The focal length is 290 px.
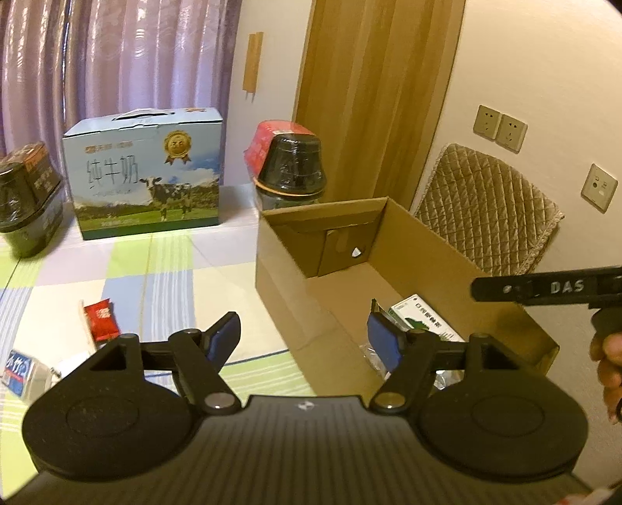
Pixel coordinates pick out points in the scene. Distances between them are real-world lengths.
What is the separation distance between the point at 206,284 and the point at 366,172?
1.946 ft

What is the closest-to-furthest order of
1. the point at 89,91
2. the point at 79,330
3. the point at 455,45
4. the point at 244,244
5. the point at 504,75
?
the point at 79,330
the point at 244,244
the point at 504,75
the point at 455,45
the point at 89,91

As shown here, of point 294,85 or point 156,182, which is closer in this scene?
point 156,182

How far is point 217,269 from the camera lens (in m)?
0.436

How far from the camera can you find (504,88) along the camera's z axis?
22.58 inches

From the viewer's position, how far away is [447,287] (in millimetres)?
360

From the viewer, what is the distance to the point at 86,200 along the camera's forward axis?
382 mm

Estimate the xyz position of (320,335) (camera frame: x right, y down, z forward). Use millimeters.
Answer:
(13, 78, 250)

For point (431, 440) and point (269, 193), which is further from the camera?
point (269, 193)

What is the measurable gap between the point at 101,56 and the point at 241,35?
2.130 feet

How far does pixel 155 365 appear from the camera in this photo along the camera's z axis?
0.085 m

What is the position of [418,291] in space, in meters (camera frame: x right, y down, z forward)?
(0.169, 0.065, 0.411)

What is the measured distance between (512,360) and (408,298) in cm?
34.1

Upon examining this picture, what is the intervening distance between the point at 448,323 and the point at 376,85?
0.604m

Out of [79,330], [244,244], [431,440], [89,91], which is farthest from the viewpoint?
[89,91]

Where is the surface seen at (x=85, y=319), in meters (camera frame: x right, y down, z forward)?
(-0.280, 0.092, 0.282)

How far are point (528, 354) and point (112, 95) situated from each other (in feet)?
5.233

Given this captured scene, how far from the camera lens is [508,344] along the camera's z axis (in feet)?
0.908

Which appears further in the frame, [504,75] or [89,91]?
[89,91]

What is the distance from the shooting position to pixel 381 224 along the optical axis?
1.500 feet

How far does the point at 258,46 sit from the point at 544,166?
918 mm

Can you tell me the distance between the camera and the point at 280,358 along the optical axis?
33.0 centimetres

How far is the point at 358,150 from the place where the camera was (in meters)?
0.761
